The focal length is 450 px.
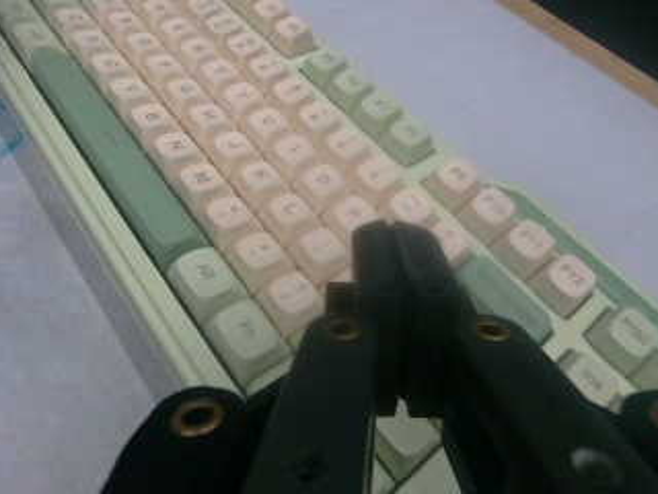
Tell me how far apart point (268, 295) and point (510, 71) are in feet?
0.87

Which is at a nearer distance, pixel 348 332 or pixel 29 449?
pixel 348 332

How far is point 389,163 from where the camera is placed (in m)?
0.17

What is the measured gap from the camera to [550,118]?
0.28 m

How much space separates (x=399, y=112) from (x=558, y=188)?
0.11 m

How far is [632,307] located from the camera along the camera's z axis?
6.17 inches

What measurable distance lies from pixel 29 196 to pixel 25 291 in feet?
0.14

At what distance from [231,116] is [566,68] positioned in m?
0.27

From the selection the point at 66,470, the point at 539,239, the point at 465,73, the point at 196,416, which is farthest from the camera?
the point at 465,73

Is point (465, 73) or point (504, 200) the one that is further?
point (465, 73)

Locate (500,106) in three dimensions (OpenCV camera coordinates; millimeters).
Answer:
(111, -91, 281)

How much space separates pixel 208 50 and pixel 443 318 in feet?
0.59

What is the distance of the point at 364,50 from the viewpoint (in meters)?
0.29

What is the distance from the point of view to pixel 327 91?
0.667 ft

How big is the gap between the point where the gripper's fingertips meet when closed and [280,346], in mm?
43

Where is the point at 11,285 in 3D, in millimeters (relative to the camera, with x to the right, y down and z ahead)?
(-109, 13, 158)

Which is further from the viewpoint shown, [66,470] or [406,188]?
[406,188]

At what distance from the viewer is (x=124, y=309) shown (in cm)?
16.0

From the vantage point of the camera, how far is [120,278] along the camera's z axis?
148 millimetres

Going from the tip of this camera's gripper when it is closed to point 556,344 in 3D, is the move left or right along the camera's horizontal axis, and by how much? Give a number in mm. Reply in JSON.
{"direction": "right", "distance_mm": 63}

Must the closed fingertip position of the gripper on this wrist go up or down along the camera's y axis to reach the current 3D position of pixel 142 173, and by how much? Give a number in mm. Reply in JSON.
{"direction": "up", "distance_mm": 32}

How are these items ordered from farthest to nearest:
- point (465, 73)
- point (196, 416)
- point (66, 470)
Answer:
point (465, 73), point (66, 470), point (196, 416)

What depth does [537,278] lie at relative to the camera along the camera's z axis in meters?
0.16

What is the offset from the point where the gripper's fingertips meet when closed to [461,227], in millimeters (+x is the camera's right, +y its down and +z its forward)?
(36, -14, 58)

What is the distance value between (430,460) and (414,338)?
0.169 feet

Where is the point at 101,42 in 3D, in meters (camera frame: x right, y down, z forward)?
(-0.098, -0.089, 0.198)

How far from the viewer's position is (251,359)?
12.8 centimetres
